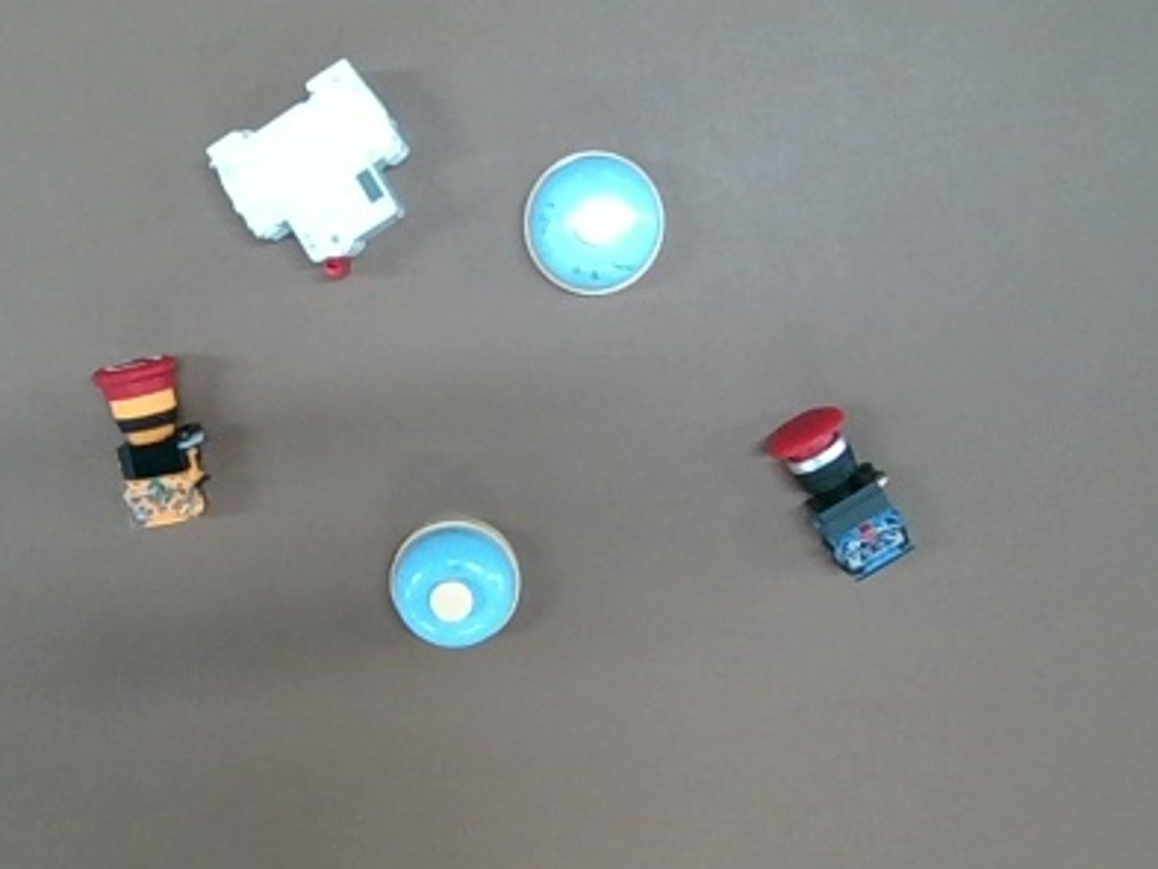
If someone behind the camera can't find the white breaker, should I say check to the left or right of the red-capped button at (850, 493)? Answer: left
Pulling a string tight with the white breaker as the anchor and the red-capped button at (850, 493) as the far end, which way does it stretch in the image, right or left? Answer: right
